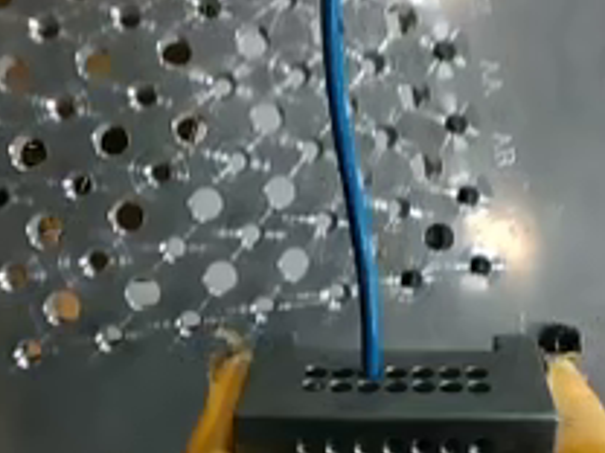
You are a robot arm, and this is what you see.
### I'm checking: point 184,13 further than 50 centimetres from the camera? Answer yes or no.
no

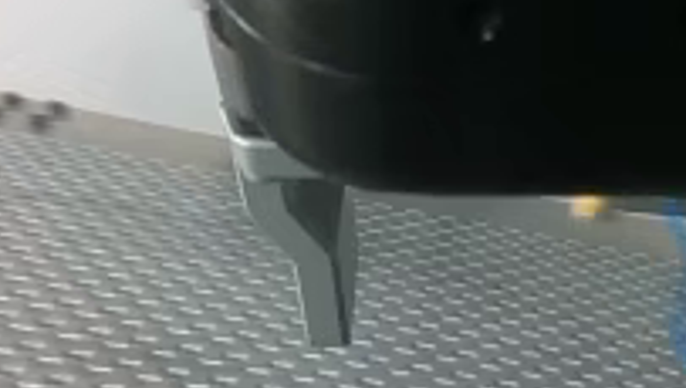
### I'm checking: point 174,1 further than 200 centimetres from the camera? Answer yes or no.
no

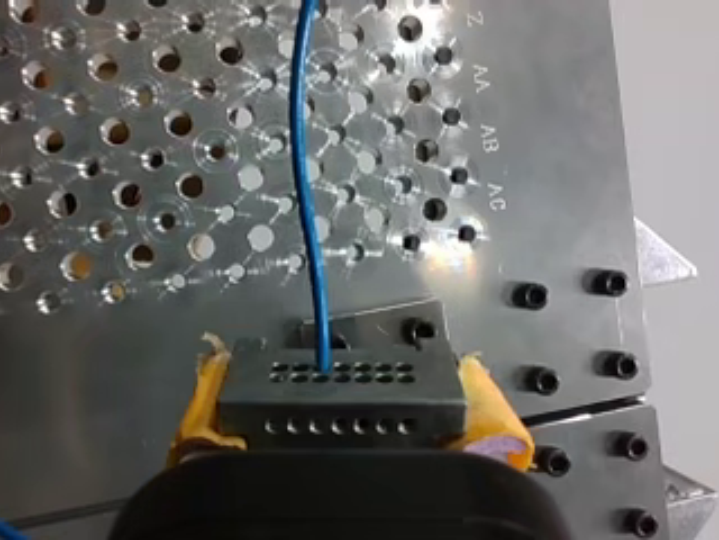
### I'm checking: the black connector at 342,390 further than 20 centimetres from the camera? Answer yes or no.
no

